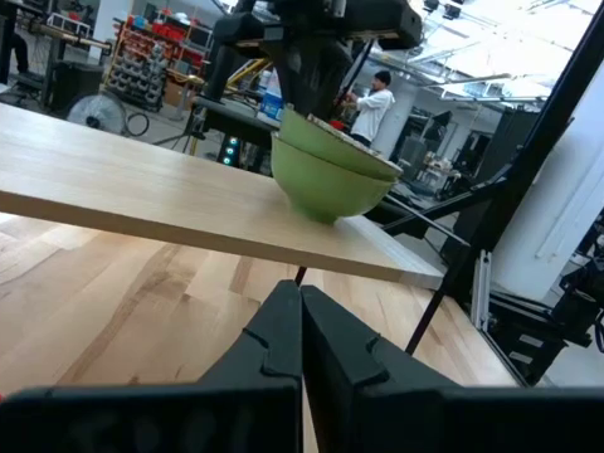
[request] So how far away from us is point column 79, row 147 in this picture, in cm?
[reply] 30.8 cm
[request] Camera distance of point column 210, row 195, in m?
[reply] 0.327 m
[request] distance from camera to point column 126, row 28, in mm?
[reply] 3089 mm
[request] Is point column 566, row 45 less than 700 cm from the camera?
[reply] yes
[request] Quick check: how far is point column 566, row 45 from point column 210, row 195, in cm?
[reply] 423.4 cm
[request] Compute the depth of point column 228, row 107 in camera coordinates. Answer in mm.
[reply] 1124 mm
